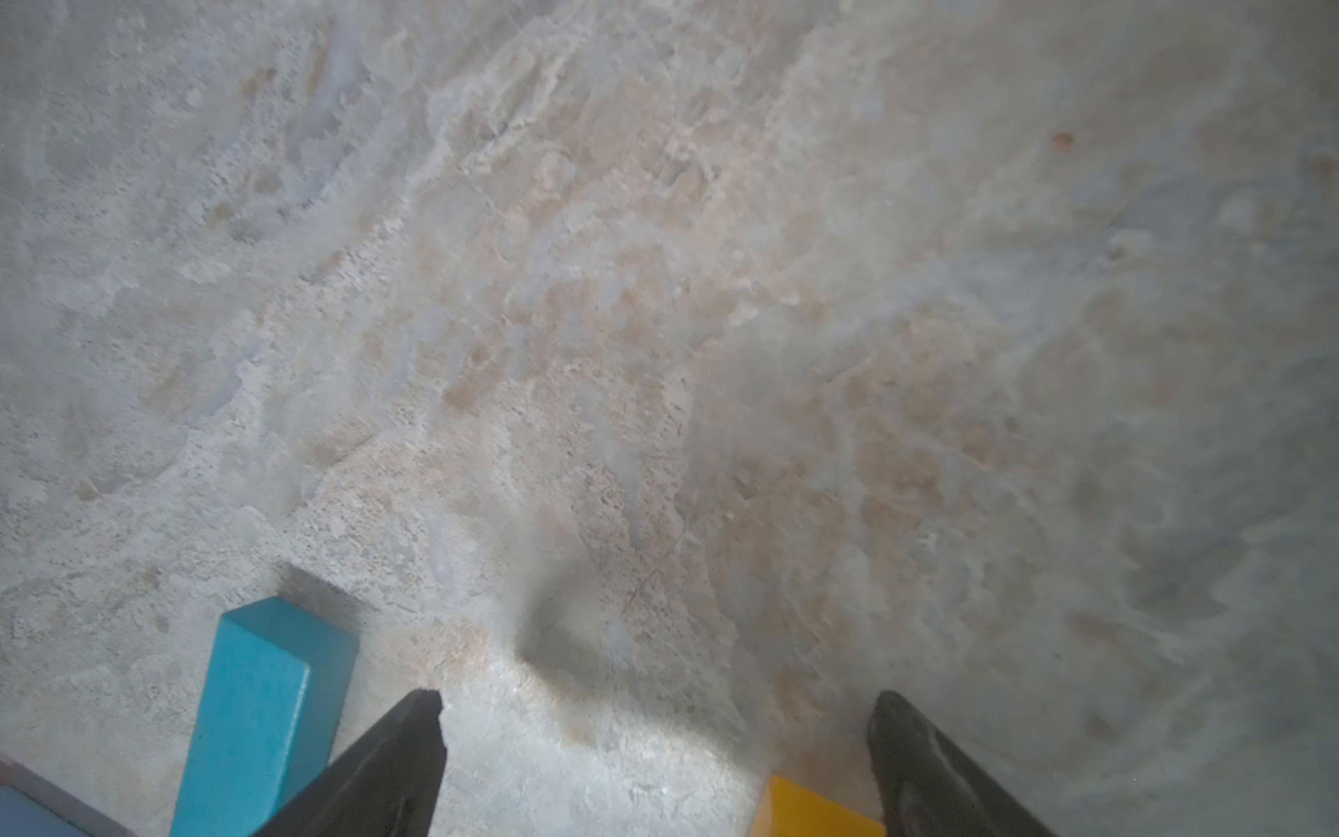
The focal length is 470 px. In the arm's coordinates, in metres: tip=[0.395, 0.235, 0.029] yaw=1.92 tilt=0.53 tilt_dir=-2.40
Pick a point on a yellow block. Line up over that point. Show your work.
Yellow block: pixel (797, 812)
Going straight down, the gripper lands at: (664, 681)
Gap right in the image: about 0.029 m
Gap up in the image: about -0.020 m
Image right, in the arm's axes = (cos(yaw), sin(yaw)) = (cos(1.92), sin(1.92)) = (-0.342, 0.940)
Image up, in the arm's axes = (-sin(yaw), cos(yaw)) = (-0.940, -0.342)
Move = gap right * image right + gap up * image up = 0.029 * (-0.342, 0.940) + (-0.020) * (-0.940, -0.342) = (0.009, 0.034) m
Goal = tip + move = (0.395, 0.235) + (0.009, 0.034) = (0.404, 0.269) m
Length of the move = sqrt(0.009^2 + 0.034^2) = 0.035 m
Lined up before moving (within 0.02 m)? 0.035 >= 0.02, so no
